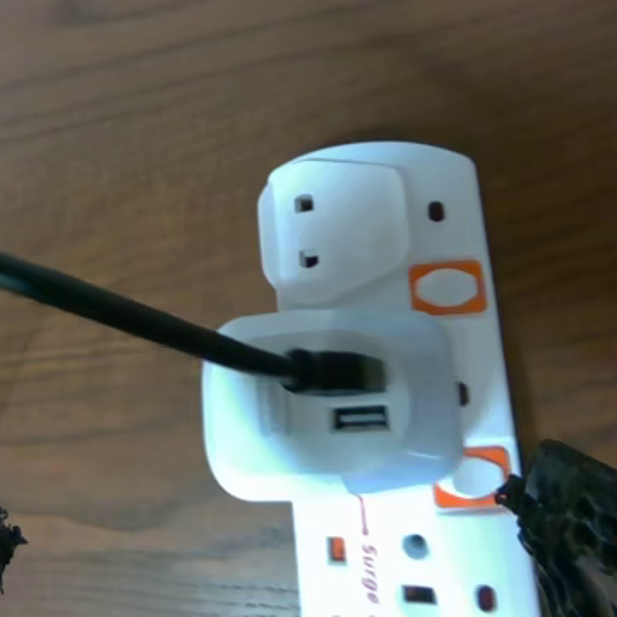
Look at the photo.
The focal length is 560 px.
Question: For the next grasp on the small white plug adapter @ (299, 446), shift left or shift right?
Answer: Right

